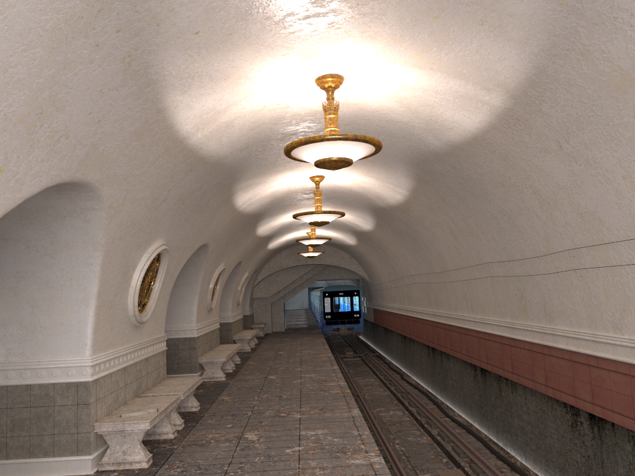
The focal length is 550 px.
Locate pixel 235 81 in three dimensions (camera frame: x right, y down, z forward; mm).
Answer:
(-773, -1474, 5177)

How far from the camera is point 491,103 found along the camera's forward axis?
17.7ft

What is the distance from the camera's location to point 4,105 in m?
3.23

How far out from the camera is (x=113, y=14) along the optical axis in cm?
335

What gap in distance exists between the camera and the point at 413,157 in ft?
26.4

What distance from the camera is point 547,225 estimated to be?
256 inches

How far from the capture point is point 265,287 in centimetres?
2546

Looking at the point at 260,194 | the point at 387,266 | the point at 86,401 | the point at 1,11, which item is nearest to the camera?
the point at 1,11

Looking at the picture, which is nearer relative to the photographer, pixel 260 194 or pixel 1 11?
pixel 1 11

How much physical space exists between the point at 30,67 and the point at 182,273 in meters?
8.83

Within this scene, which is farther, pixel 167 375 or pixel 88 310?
pixel 167 375

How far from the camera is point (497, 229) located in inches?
313

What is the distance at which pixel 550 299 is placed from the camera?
7.12m

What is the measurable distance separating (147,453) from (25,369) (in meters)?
1.62

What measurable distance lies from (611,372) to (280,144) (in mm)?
4981

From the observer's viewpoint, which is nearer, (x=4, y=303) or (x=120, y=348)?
(x=4, y=303)

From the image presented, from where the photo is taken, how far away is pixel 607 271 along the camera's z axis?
5669 millimetres

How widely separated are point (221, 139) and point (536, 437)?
6201mm

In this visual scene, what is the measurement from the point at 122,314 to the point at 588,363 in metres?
5.66

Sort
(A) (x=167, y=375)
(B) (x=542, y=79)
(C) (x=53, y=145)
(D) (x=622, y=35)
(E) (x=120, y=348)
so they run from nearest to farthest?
(D) (x=622, y=35) < (C) (x=53, y=145) < (B) (x=542, y=79) < (E) (x=120, y=348) < (A) (x=167, y=375)

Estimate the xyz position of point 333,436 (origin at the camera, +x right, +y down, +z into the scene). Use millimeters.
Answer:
(207, 2503, 6926)

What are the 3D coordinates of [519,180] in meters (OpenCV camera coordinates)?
(2.36, -0.67, 6.40)

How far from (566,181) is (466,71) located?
160cm
